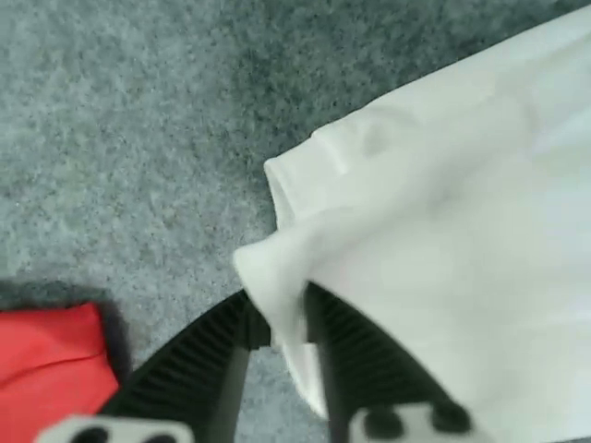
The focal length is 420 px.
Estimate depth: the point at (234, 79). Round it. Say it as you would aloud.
fifteen centimetres

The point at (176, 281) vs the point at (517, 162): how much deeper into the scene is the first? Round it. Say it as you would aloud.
three centimetres

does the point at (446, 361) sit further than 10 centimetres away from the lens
yes

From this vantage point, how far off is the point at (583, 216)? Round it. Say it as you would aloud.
fifteen centimetres

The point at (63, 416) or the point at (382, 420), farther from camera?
the point at (63, 416)

